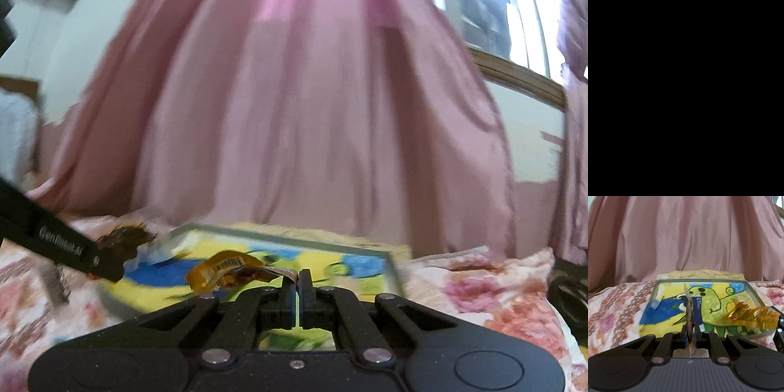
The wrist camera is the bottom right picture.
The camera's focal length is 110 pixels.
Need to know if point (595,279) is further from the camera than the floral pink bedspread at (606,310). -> yes
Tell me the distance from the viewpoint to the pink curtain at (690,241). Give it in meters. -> It's roughly 0.498 meters from the lens.
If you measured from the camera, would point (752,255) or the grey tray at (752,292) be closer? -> the grey tray at (752,292)
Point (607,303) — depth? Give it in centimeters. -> 37.9 centimeters, roughly.
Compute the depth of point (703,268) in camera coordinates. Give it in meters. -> I'd estimate 0.587 meters.
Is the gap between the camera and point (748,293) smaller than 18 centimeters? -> no
